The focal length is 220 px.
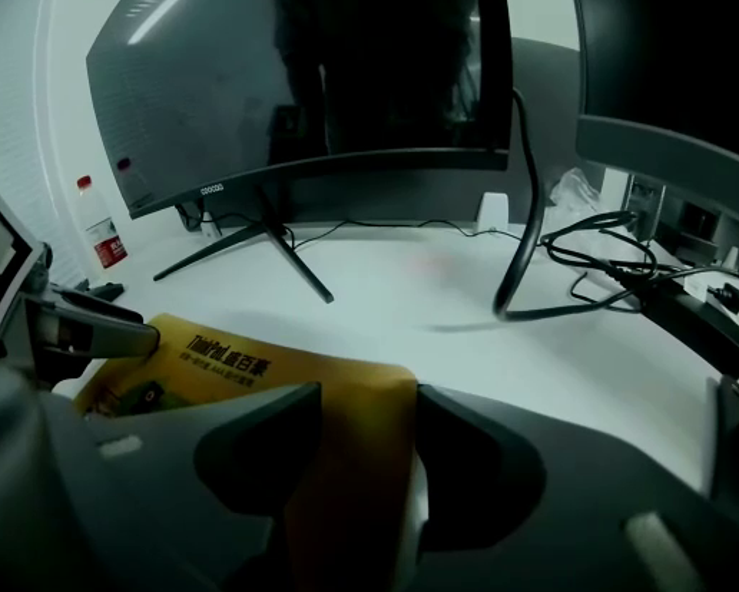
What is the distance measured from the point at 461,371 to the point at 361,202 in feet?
0.852

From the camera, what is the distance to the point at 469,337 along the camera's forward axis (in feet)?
0.457

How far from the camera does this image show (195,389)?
0.386 feet

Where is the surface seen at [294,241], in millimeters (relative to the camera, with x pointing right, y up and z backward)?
(-112, 81, -307)

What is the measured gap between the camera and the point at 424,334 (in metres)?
0.146

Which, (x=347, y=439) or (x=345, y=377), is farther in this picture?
(x=345, y=377)

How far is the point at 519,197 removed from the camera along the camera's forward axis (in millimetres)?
229

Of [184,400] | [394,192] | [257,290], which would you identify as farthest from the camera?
[394,192]

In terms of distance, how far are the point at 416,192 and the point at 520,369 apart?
23.8 centimetres

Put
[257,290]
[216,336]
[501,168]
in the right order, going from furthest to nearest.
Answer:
1. [257,290]
2. [216,336]
3. [501,168]

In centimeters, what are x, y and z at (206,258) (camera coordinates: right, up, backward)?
(-26.5, 5.8, -30.2)

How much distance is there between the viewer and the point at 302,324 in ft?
0.541

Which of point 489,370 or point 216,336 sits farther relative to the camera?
point 216,336

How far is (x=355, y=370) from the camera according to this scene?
127 millimetres

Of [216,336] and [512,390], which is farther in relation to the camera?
[216,336]

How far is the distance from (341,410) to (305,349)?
0.175ft

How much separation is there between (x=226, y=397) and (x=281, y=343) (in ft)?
0.172

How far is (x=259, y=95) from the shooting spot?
5.25 inches

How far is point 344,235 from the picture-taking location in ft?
1.009

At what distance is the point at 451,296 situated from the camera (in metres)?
0.176

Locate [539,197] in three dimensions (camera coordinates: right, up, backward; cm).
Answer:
(7.1, 4.0, -7.1)

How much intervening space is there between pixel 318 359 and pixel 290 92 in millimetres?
211

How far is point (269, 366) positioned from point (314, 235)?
0.757 ft
